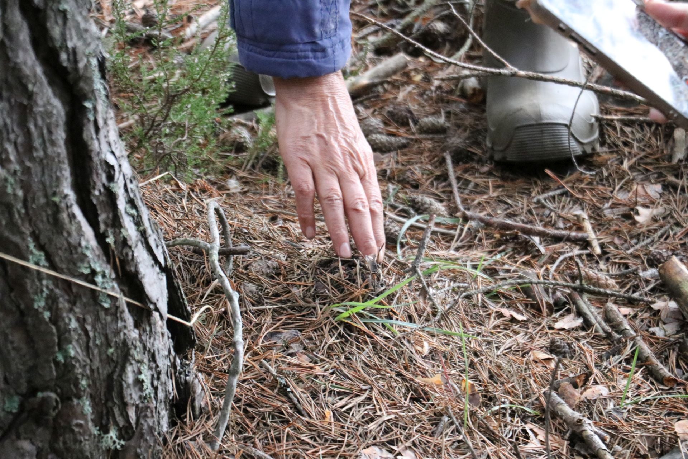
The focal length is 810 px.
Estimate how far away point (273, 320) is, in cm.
72.4
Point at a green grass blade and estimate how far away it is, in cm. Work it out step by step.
Pixel: (413, 325)
Opposite edges: (361, 318), (478, 338)
Size in the image = √((478 − 361)² + (338 − 318)²) = 119 px
True size ≈ 10.6 cm
Distance from the camera = focal length × true size ÷ size in the image = 810 × 10.6 ÷ 119 = 72.2 cm
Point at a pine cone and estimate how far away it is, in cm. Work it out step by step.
Pixel: (426, 206)
Opposite edges: (408, 199), (447, 212)
Size in the image = √((447 − 408)² + (212 − 199)²) = 41 px
True size ≈ 4.8 cm
Distance from the camera = focal length × true size ÷ size in the image = 810 × 4.8 ÷ 41 = 94.8 cm
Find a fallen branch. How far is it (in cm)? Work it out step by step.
Pixel: (506, 71)
Opposite edges: (351, 13), (646, 102)
Size in the image = √((646 − 351)² + (102 − 13)²) = 308 px
True size ≈ 31.9 cm
Distance from the camera = focal length × true size ÷ size in the image = 810 × 31.9 ÷ 308 = 83.9 cm
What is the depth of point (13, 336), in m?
0.549
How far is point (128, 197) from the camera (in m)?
0.569
